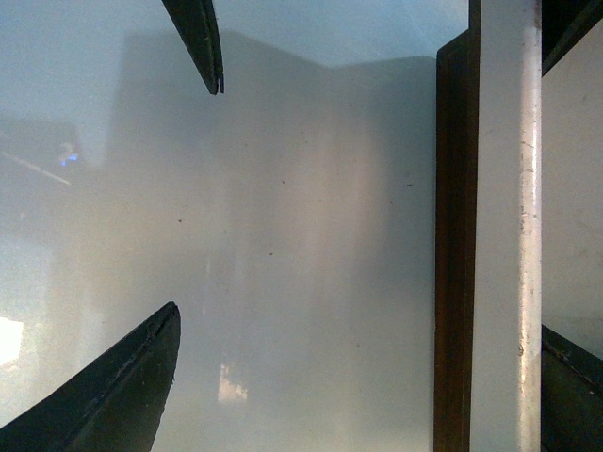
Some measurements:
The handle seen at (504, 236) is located 4.6 centimetres from the end effector's fingertips.
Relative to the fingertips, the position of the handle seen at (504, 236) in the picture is higher.
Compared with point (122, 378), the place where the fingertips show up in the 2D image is higher.
